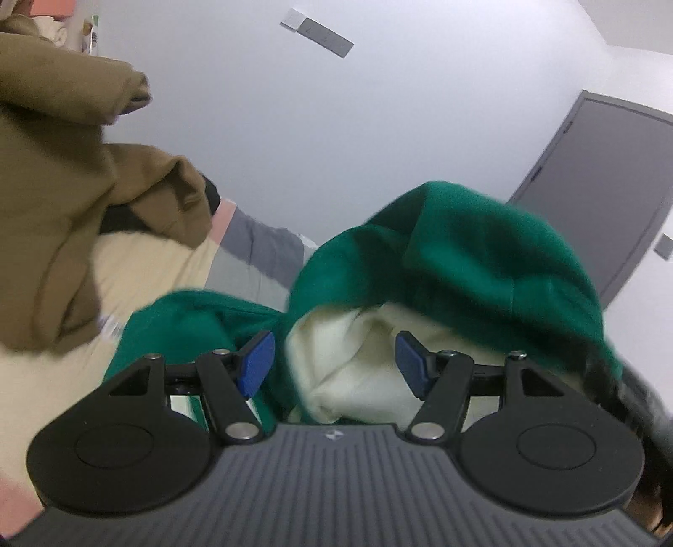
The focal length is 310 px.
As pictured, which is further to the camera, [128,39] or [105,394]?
[128,39]

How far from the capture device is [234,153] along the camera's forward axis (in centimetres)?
153.0

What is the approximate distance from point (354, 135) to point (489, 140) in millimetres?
826

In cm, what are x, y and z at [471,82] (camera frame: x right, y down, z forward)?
(76.4, -99.1, 140.8)

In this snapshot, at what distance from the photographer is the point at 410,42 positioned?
1283 mm

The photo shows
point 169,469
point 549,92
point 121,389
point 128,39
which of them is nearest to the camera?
point 169,469

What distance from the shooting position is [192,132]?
1437mm

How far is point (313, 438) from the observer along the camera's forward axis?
2.25 inches

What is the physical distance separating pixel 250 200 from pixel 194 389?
1.691 m

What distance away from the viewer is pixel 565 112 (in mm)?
1500

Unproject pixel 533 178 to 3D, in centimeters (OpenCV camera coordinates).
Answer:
(132.0, -54.7, 171.2)

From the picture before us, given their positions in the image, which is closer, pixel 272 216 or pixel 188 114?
pixel 188 114

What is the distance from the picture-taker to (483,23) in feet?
3.945

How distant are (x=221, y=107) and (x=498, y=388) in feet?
5.474

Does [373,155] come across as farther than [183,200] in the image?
Yes

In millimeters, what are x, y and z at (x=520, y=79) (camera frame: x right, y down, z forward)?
(1119, -1089, 1388)

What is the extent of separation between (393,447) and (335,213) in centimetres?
174.2

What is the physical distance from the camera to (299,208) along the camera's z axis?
5.694 ft

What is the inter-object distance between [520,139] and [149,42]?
87.88 inches

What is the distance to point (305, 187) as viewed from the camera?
1673 millimetres

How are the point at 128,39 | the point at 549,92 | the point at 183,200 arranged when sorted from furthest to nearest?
1. the point at 549,92
2. the point at 128,39
3. the point at 183,200

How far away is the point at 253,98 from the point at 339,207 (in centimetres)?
76.8

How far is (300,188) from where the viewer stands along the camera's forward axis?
167.1cm
